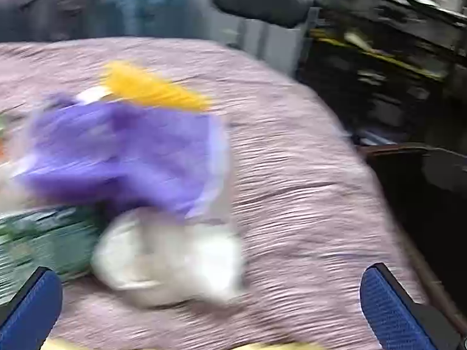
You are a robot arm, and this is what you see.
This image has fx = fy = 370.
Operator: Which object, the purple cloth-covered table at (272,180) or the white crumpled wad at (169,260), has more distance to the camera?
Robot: Looks like the purple cloth-covered table.
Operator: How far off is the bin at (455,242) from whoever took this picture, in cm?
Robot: Roughly 45.2 centimeters.
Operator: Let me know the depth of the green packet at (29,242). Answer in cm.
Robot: It's 17.9 centimeters away.
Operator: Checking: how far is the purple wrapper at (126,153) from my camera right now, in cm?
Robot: Around 20.4 centimeters.
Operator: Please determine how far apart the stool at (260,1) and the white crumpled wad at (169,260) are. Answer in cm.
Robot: Close to 100.5 centimeters.
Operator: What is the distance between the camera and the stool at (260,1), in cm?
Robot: Somewhere near 103.5 centimeters.
